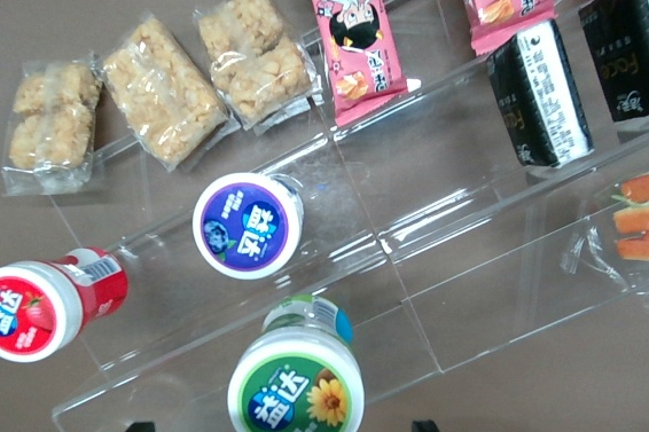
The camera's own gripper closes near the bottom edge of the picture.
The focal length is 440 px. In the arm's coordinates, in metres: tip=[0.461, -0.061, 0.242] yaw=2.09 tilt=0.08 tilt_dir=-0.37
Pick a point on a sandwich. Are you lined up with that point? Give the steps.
Sandwich: pixel (648, 217)
Going straight down, the gripper lands at: (294, 401)
Gap right in the image ≈ 0.169 m
Gap up in the image ≈ 0.067 m
Image right, in the arm's axes = (cos(yaw), sin(yaw)) = (cos(2.09), sin(2.09)) = (-0.496, 0.868)
Image up, in the arm's axes = (-sin(yaw), cos(yaw)) = (-0.868, -0.496)
Move = gap right × image right + gap up × image up = 0.169 × (-0.496, 0.868) + 0.067 × (-0.868, -0.496) = (-0.142, 0.113) m
Goal = tip + move = (0.461, -0.061) + (-0.142, 0.113) = (0.319, 0.052) m
Length of the move = √((-0.142)² + 0.113²) = 0.181 m
Lined up (within 0.02 m)? 0.181 ≥ 0.02, so no
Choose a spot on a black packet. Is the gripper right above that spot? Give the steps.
Black packet: pixel (531, 78)
Going straight down, the gripper lands at: (294, 401)
Gap right in the image ≈ 0.118 m
Gap up in the image ≈ 0.138 m
Image right, in the arm's axes = (cos(yaw), sin(yaw)) = (cos(2.09), sin(2.09)) = (-0.496, 0.868)
Image up, in the arm's axes = (-sin(yaw), cos(yaw)) = (-0.868, -0.496)
Move = gap right × image right + gap up × image up = 0.118 × (-0.496, 0.868) + 0.138 × (-0.868, -0.496) = (-0.178, 0.034) m
Goal = tip + move = (0.461, -0.061) + (-0.178, 0.034) = (0.283, -0.027) m
Length of the move = √((-0.178)² + 0.034²) = 0.181 m
Lined up (within 0.02 m)? 0.181 ≥ 0.02, so no
